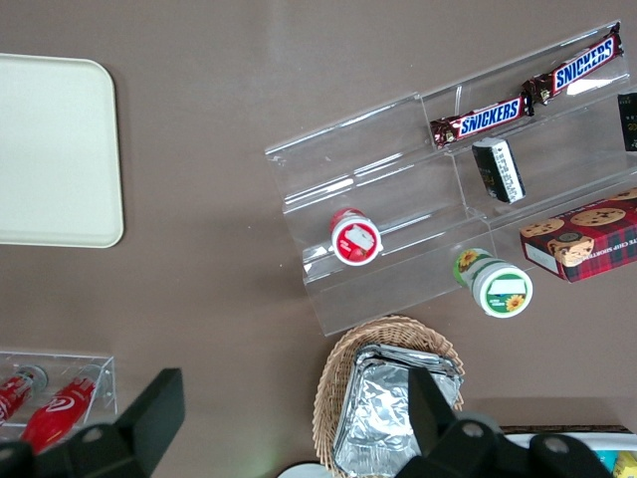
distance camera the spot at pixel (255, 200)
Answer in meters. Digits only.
0.58
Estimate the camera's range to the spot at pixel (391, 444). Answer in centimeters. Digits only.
58
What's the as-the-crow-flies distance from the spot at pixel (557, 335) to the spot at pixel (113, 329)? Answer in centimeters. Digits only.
71
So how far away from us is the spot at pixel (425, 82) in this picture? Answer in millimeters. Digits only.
545
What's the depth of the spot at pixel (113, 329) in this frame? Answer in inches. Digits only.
25
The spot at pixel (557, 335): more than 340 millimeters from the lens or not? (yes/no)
Yes.
